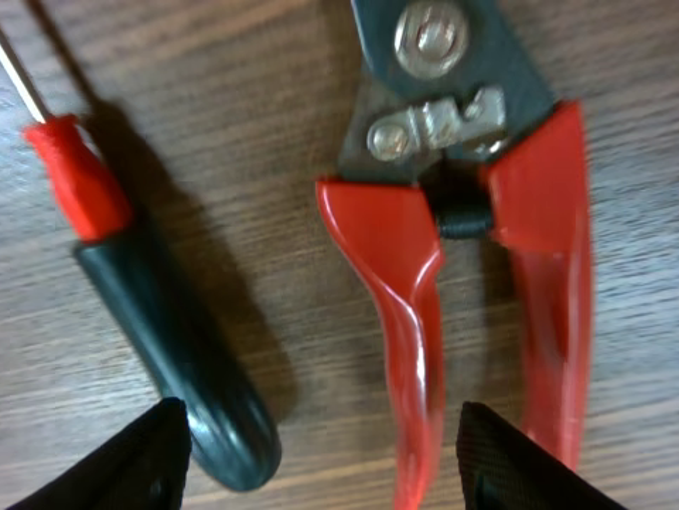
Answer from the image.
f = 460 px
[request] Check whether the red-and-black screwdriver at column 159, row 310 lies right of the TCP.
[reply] No.
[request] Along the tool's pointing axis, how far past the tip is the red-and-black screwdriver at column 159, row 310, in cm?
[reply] 1.2 cm forward.
